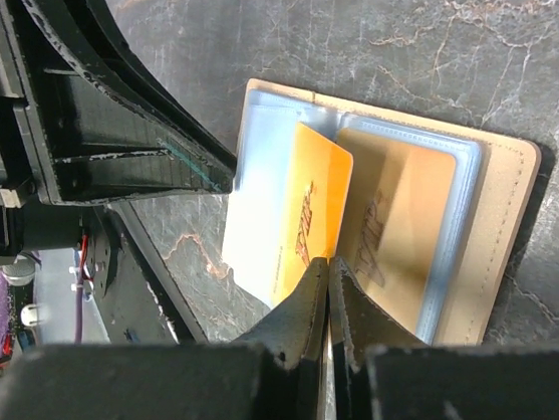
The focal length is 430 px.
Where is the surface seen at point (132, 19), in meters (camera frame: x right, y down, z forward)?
(-0.122, -0.161, 0.384)

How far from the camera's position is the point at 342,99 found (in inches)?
6.87

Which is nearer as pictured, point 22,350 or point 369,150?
point 369,150

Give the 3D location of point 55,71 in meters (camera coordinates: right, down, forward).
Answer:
(-0.092, -0.057, 0.192)

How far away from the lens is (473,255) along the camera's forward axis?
0.410 feet

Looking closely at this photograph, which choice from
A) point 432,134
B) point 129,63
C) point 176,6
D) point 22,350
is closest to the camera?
point 432,134

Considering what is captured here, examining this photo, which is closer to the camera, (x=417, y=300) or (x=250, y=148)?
(x=417, y=300)

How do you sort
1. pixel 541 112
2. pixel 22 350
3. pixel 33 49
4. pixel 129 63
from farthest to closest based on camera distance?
pixel 22 350, pixel 129 63, pixel 33 49, pixel 541 112

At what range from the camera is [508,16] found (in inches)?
4.71

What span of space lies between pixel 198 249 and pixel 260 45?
13.7 centimetres

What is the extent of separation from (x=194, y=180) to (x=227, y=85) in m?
0.065

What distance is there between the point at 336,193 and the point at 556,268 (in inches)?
2.78

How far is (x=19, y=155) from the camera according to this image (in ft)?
0.689

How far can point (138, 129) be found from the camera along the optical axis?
0.211m

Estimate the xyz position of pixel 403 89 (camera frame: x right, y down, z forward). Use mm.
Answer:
(45, -43, 152)

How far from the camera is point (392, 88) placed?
0.512 feet

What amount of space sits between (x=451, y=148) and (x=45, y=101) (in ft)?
0.549

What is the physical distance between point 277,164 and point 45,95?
0.101m

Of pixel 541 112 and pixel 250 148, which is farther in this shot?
pixel 250 148

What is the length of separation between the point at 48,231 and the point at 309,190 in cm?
38.2

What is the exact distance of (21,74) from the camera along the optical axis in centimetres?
18.5

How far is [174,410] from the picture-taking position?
0.031 m

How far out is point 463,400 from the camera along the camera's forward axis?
29mm
